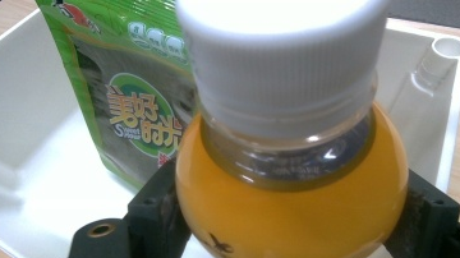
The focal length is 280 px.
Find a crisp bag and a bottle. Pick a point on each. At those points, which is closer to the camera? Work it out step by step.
Crisp bag: pixel (118, 37), depth ~ 11.8 cm
Bottle: pixel (293, 170), depth ~ 6.1 cm
Compare the depths: 6.1 < 11.8
Answer: bottle
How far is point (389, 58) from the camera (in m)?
0.174
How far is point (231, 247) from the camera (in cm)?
6.2
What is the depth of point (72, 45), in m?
0.140
